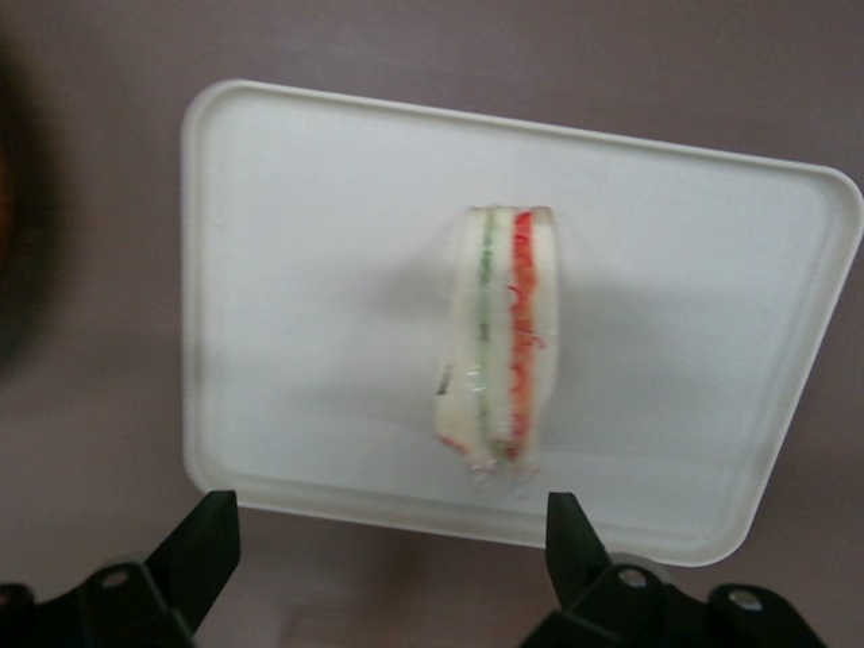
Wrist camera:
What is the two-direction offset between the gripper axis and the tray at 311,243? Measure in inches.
2.4 in left and 3.1 in up

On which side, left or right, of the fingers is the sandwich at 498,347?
right

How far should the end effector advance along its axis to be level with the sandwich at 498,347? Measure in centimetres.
9.6 cm

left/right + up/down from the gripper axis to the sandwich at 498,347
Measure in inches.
1.7 in right and 1.1 in up

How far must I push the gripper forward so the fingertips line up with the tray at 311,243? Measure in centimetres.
16.3 cm

